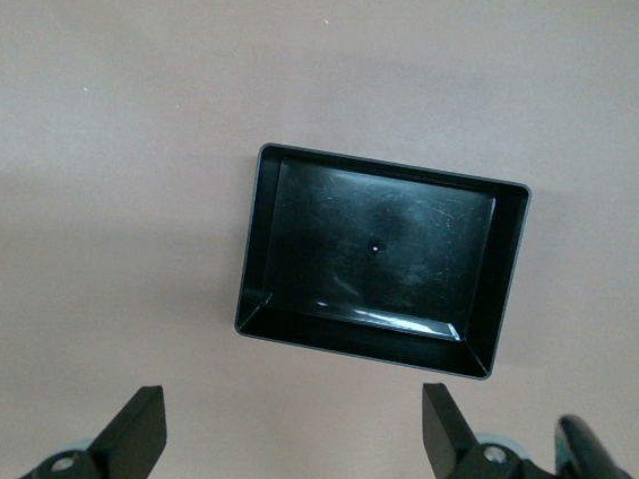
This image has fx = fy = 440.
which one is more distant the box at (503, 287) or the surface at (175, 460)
surface at (175, 460)
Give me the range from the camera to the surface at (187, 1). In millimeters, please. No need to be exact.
605
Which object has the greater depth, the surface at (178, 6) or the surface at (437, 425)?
surface at (178, 6)
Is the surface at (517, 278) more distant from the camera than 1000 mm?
no
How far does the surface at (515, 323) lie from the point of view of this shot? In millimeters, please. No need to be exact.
623
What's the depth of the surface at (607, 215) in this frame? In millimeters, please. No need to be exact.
588
